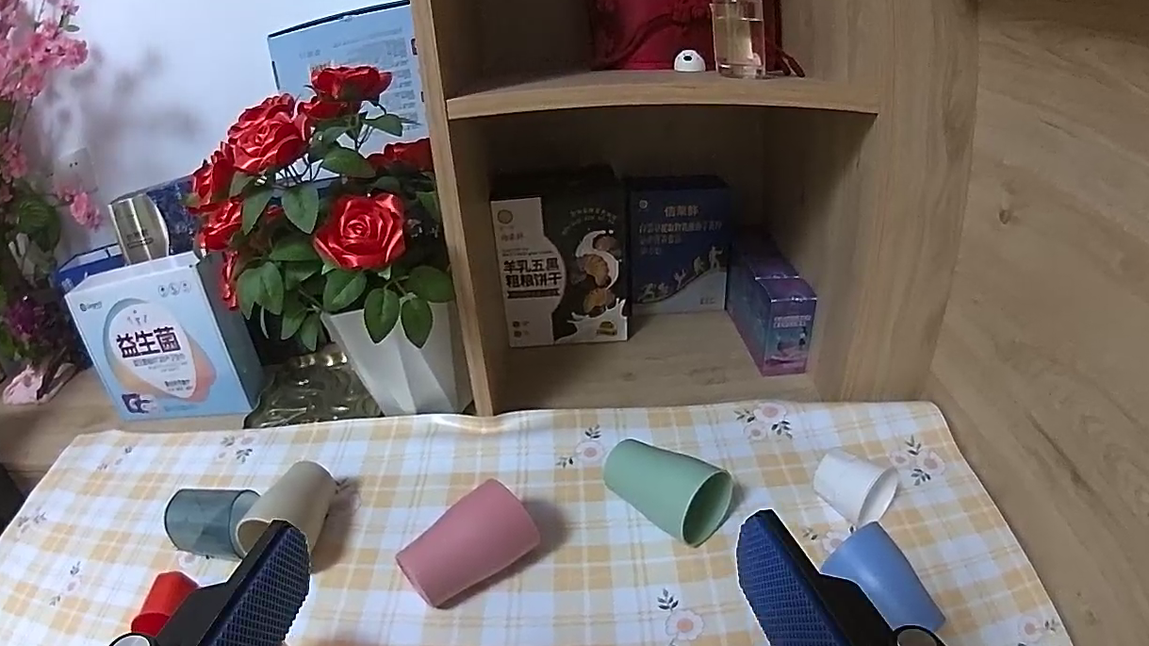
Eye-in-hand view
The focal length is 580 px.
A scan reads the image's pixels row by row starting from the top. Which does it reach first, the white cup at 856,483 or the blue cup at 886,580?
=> the white cup
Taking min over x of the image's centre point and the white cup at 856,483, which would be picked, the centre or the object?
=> the centre
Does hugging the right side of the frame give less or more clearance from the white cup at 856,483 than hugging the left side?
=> less
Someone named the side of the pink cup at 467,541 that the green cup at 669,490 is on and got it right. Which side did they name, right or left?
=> right
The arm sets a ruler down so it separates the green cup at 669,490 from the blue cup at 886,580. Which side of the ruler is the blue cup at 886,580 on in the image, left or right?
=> right
